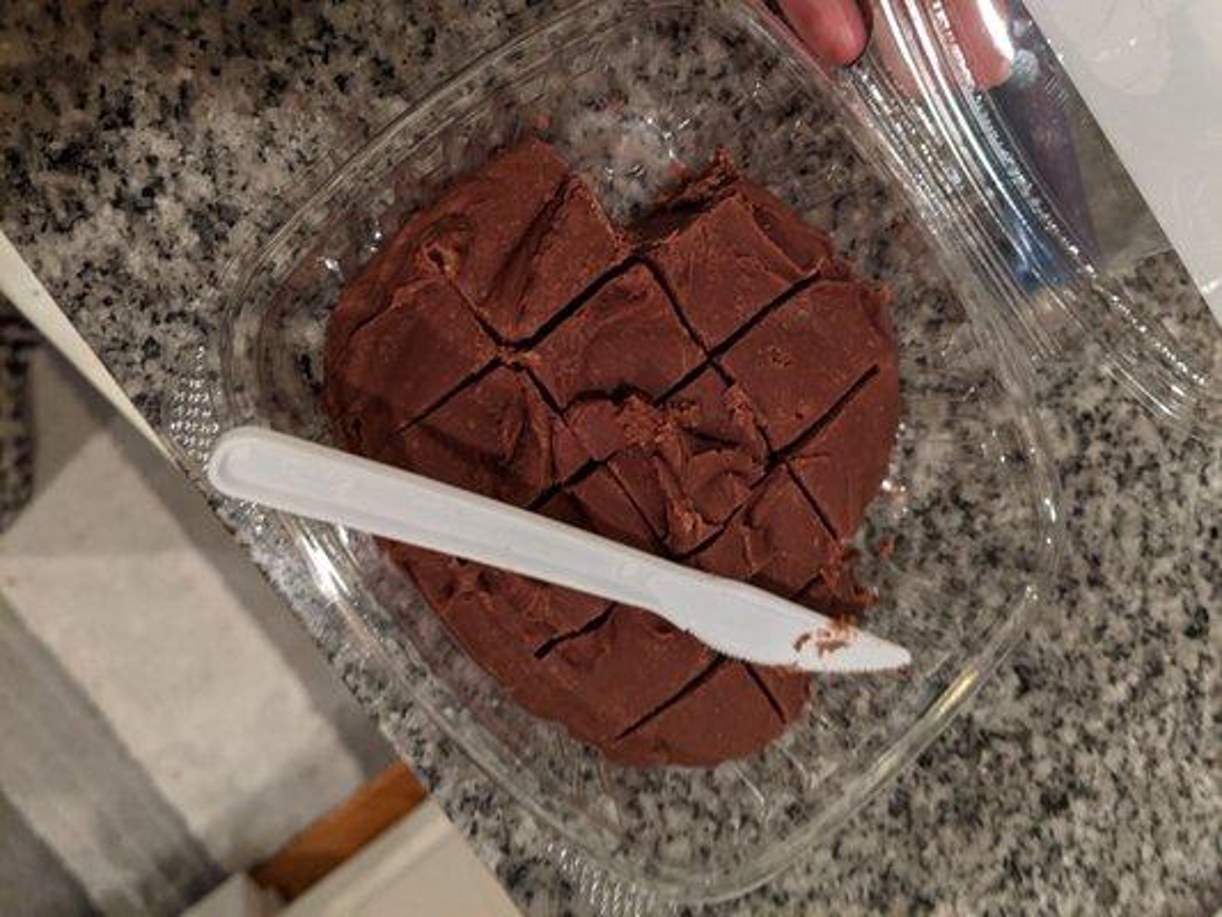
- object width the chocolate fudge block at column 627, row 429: 5.3 in
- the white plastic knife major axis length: 6.6 in
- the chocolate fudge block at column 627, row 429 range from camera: 20.4 in
